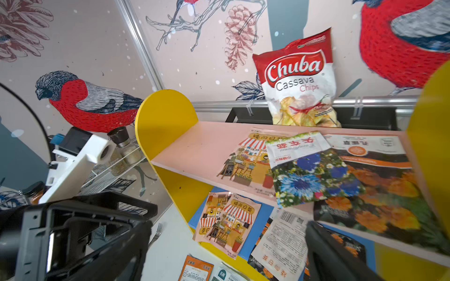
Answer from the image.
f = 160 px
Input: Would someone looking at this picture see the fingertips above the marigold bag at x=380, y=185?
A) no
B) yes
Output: A)
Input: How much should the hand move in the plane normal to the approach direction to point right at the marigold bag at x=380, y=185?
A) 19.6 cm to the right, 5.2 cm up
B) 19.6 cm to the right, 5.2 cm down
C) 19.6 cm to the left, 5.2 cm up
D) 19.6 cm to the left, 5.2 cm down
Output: B)
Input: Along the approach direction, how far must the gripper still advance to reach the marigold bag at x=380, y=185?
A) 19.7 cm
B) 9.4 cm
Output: B)
